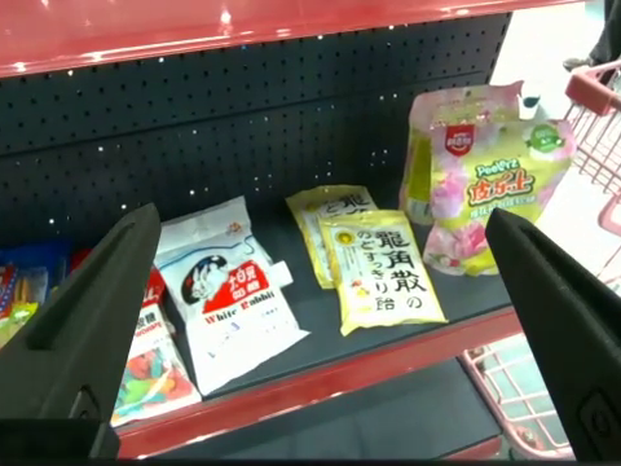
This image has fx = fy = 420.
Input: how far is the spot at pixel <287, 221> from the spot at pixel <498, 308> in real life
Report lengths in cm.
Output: They're about 31.7 centimeters apart.
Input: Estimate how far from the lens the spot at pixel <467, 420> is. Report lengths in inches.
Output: It's roughly 33.4 inches from the lens.
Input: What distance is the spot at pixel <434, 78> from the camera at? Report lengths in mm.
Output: The spot at pixel <434, 78> sits about 643 millimeters away.
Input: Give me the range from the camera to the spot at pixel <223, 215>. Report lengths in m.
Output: Depth: 0.577 meters.
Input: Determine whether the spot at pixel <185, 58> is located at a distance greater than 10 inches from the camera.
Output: Yes.
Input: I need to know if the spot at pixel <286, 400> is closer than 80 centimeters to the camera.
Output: Yes.
